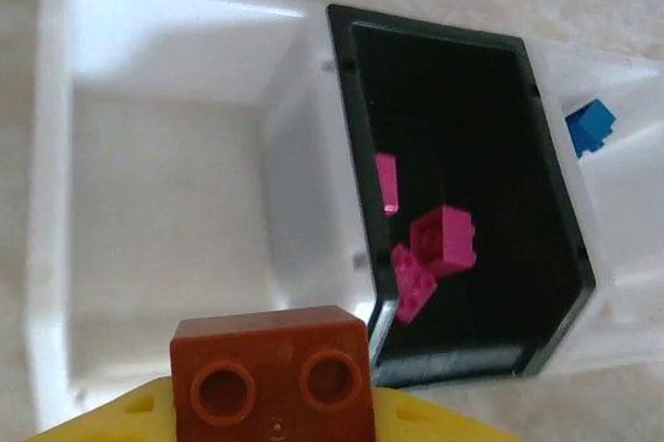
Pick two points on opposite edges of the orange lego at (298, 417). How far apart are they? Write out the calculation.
Physical size ≈ 3.0 cm
Endpoints: (177, 428), (372, 411)
Apparent size = √((372 - 177)² + (428 - 411)²) = 196 px
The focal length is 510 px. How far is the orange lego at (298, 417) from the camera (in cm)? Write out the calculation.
Distance = focal length × physical size / apparent size = 510 × 3.0 / 196 = 7.8 cm
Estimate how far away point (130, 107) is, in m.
0.268
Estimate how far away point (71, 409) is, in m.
0.178
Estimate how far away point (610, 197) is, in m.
0.340
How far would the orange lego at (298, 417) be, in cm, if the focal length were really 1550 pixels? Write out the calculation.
Distance = focal length × physical size / apparent size = 1550 × 3.0 / 196 = 23.7 cm
